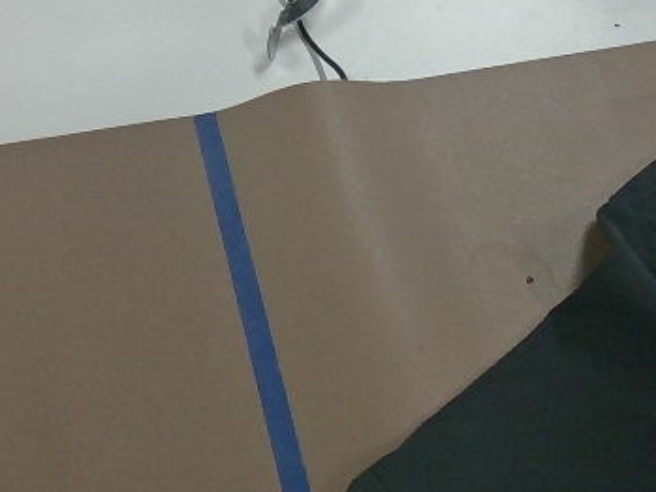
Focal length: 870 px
Query: Tell me how far into the scene point x=262, y=21 sits, measured from the camera. Measure in cm. Number only.
Result: 57.4
Query: Order point x=506, y=81 and point x=361, y=408 by distance to the camera: which is closest?
Result: point x=361, y=408
Query: What's the distance from my viewpoint to point x=581, y=421? Measure in cm. Number only.
Result: 35.5
Query: Give me the range from the camera to point x=536, y=491. Measure in cm. Number only.
Result: 34.1
